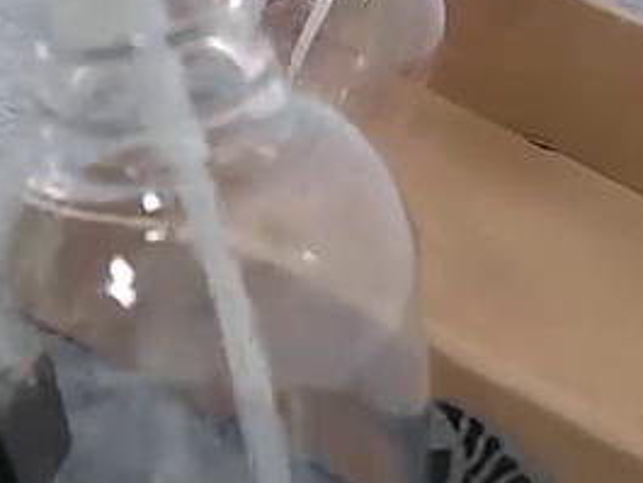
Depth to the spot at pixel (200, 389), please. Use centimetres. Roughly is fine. 11 centimetres.
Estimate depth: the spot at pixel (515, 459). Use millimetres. 113 millimetres.
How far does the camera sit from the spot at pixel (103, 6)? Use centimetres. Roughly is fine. 9 centimetres.
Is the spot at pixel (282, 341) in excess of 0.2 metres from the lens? No.
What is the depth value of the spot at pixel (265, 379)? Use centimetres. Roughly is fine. 11 centimetres.
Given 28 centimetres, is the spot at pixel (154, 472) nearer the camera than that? Yes.
